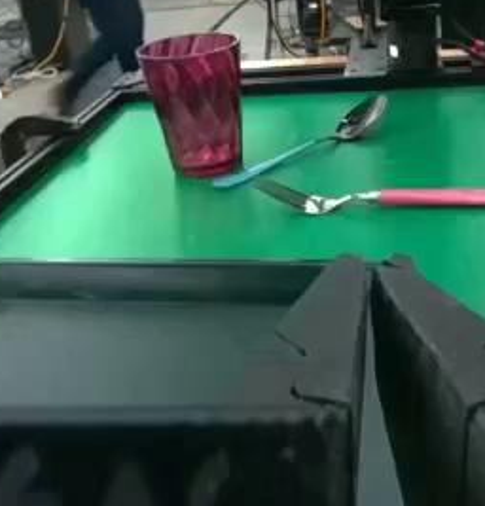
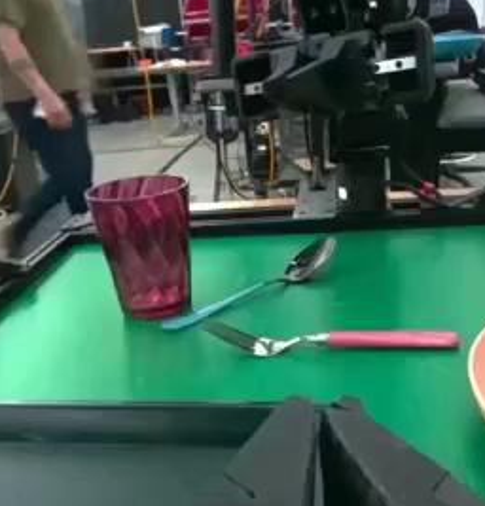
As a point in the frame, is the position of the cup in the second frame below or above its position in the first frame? below
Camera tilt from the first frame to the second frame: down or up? up
